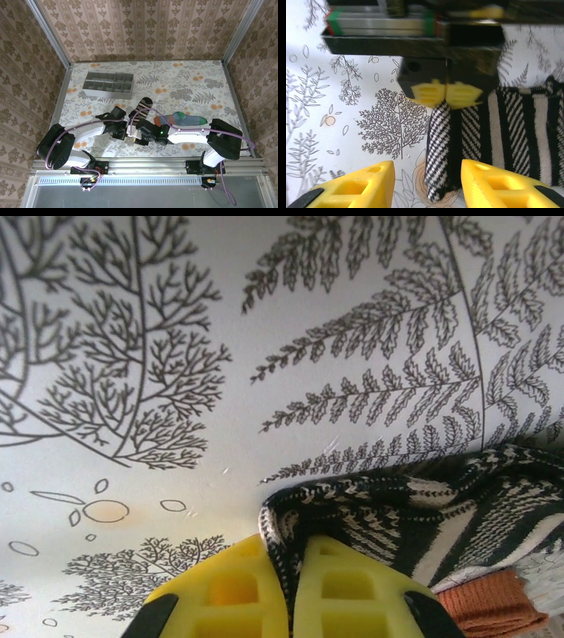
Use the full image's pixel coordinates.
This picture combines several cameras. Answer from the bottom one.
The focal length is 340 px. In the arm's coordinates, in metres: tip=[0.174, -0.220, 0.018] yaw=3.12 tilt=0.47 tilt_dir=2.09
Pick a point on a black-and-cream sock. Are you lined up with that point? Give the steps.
Black-and-cream sock: at (414, 505)
Spot straight below the gripper: (284, 526)
Gap right in the picture ≈ 0.033 m
Gap up in the picture ≈ 0.012 m
Picture right, in the arm's axes = (cos(yaw), sin(yaw)) = (cos(3.12), sin(3.12)) = (-1.000, 0.022)
Picture up, in the arm's axes = (-sin(yaw), cos(yaw)) = (-0.022, -1.000)
Move = gap right × picture right + gap up × picture up = 0.033 × (-1.000, 0.022) + 0.012 × (-0.022, -1.000) = (-0.033, -0.011) m
Goal = tip + move = (0.174, -0.220) + (-0.033, -0.011) = (0.141, -0.231) m
Distance to move = √((-0.033)² + (-0.011)²) = 0.035 m
Lined up (within 0.02 m)? 0.035 ≥ 0.02, so no
